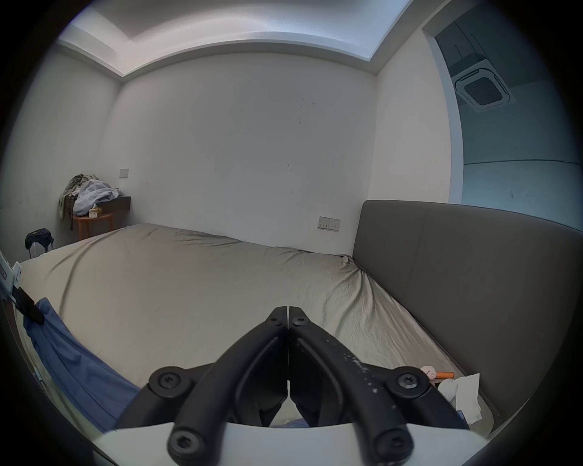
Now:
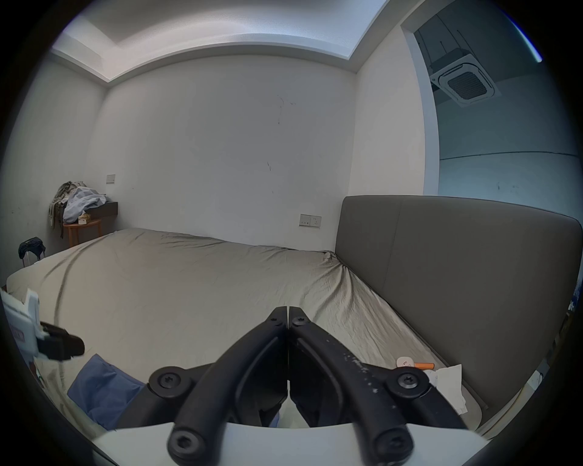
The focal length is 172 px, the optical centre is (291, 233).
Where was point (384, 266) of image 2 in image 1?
[407, 274]
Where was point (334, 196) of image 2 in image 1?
[353, 199]
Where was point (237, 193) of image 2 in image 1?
[256, 192]
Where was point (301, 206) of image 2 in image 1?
[320, 208]
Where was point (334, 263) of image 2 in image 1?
[352, 268]
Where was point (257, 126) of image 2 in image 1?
[277, 125]
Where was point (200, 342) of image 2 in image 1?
[221, 350]
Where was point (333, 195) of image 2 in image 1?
[353, 199]
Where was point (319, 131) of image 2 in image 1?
[340, 132]
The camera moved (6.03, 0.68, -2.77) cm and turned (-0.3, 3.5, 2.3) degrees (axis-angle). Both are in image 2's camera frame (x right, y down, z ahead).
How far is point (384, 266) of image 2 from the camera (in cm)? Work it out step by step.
In image 1: (407, 274)
Lens distortion: too large to triangulate
Depth by eye ≈ 72.8 cm
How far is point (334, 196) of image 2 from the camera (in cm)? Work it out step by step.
In image 1: (353, 199)
Lens distortion: small
Corrected for the turn = (353, 199) rotated by (0.3, -3.5, -2.3) degrees = (340, 197)
Parallax in x = 340 - 334 = 6 px, too small to triangulate
Depth by eye ≈ 140.1 cm
